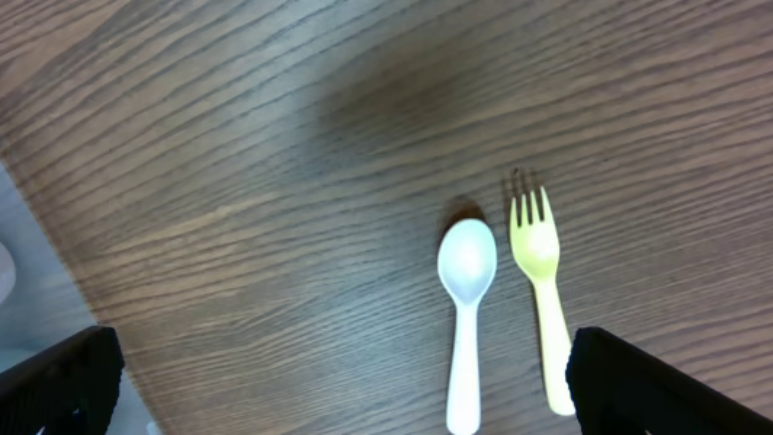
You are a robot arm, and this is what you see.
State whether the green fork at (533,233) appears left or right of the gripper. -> Right
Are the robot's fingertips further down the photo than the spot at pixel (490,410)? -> No
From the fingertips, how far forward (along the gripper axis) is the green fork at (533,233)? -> Approximately 15.2 cm
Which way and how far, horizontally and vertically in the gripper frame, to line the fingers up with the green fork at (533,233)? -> Right: 10.7 cm; down: 6.2 cm
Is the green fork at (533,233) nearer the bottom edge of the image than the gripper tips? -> No
